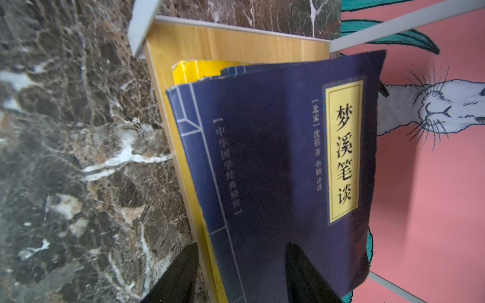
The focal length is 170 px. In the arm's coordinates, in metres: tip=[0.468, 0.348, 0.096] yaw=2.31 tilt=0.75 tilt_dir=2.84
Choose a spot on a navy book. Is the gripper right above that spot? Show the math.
Navy book: at (276, 125)
Where the gripper would land: (237, 253)
Gap right in the picture ~ 0.020 m
Gap up in the picture ~ 0.065 m
Picture right, in the arm's axes = (cos(yaw), sin(yaw)) = (cos(2.31), sin(2.31)) = (-0.674, 0.739)
Picture up, in the arm's axes = (-sin(yaw), cos(yaw)) = (-0.739, -0.674)
Move = gap right * picture right + gap up * picture up = 0.020 * (-0.674, 0.739) + 0.065 * (-0.739, -0.674) = (-0.062, -0.029) m
Target = tip + move = (0.468, 0.348) + (-0.062, -0.029) = (0.406, 0.319) m
Length of the move = sqrt((-0.062)**2 + (-0.029)**2) = 0.068 m
Lined up (within 0.02 m)? 0.068 >= 0.02, so no
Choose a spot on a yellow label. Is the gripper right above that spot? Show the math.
Yellow label: at (342, 96)
Where the gripper would land: (237, 253)
Gap right in the picture ~ 0.068 m
Gap up in the picture ~ 0.085 m
Picture right, in the arm's axes = (cos(yaw), sin(yaw)) = (cos(2.31), sin(2.31)) = (-0.674, 0.739)
Picture up, in the arm's axes = (-sin(yaw), cos(yaw)) = (-0.739, -0.674)
Move = gap right * picture right + gap up * picture up = 0.068 * (-0.674, 0.739) + 0.085 * (-0.739, -0.674) = (-0.109, -0.007) m
Target = tip + move = (0.468, 0.348) + (-0.109, -0.007) = (0.359, 0.341) m
Length of the move = sqrt((-0.109)**2 + (-0.007)**2) = 0.109 m
Lined up (within 0.02 m)? 0.109 >= 0.02, so no
